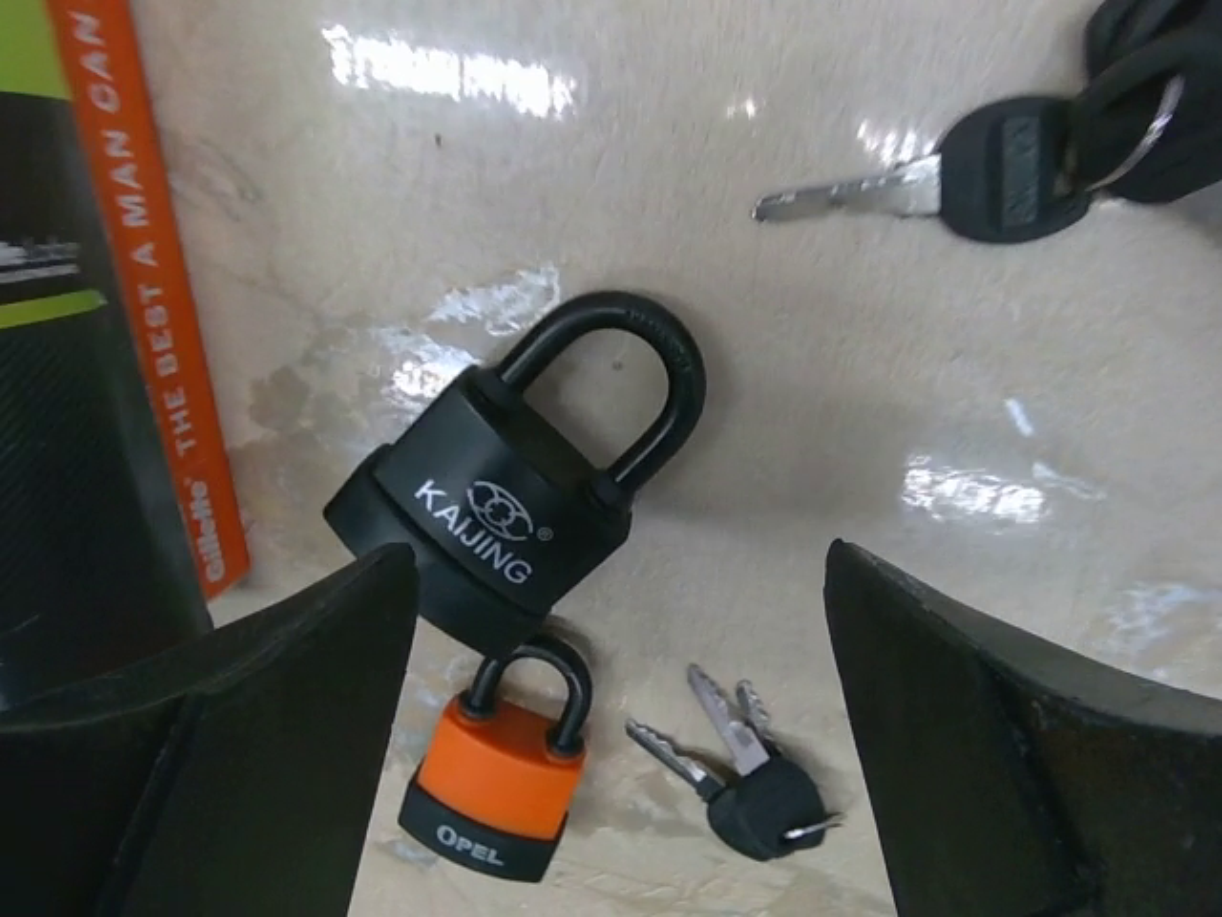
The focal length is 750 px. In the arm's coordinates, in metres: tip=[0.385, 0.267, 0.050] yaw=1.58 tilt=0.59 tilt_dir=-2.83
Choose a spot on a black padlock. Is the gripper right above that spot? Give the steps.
Black padlock: pixel (506, 514)
Where the gripper would land: (644, 507)
Error right in the picture ≈ -0.027 m
Error up in the picture ≈ 0.003 m
Picture right, in the arm's axes = (cos(yaw), sin(yaw)) = (cos(1.58), sin(1.58)) = (-0.009, 1.000)
Picture up, in the arm's axes = (-sin(yaw), cos(yaw)) = (-1.000, -0.009)
Move = error right * picture right + error up * picture up = -0.027 * (-0.009, 1.000) + 0.003 * (-1.000, -0.009) = (-0.003, -0.027) m
Target = tip + move = (0.385, 0.267) + (-0.003, -0.027) = (0.382, 0.240) m
Distance to move = sqrt((-0.003)^2 + (-0.027)^2) = 0.027 m
Lined up (within 0.02 m)? 0.027 >= 0.02, so no
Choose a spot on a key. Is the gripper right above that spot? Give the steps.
Key: pixel (995, 182)
Where the gripper would land: (644, 507)
Error right in the picture ≈ 0.068 m
Error up in the picture ≈ 0.071 m
Picture right, in the arm's axes = (cos(yaw), sin(yaw)) = (cos(1.58), sin(1.58)) = (-0.009, 1.000)
Picture up, in the arm's axes = (-sin(yaw), cos(yaw)) = (-1.000, -0.009)
Move = error right * picture right + error up * picture up = 0.068 * (-0.009, 1.000) + 0.071 * (-1.000, -0.009) = (-0.072, 0.067) m
Target = tip + move = (0.385, 0.267) + (-0.072, 0.067) = (0.313, 0.334) m
Distance to move = sqrt((-0.072)^2 + 0.067^2) = 0.098 m
Lined up (within 0.02 m)? 0.098 >= 0.02, so no
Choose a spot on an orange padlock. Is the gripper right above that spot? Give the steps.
Orange padlock: pixel (499, 774)
Where the gripper would land: (644, 507)
Error right in the picture ≈ -0.038 m
Error up in the picture ≈ -0.077 m
Picture right, in the arm's axes = (cos(yaw), sin(yaw)) = (cos(1.58), sin(1.58)) = (-0.009, 1.000)
Picture up, in the arm's axes = (-sin(yaw), cos(yaw)) = (-1.000, -0.009)
Move = error right * picture right + error up * picture up = -0.038 * (-0.009, 1.000) + (-0.077) * (-1.000, -0.009) = (0.077, -0.037) m
Target = tip + move = (0.385, 0.267) + (0.077, -0.037) = (0.462, 0.230) m
Distance to move = sqrt(0.077^2 + (-0.037)^2) = 0.085 m
Lined up (within 0.02 m)? 0.085 >= 0.02, so no
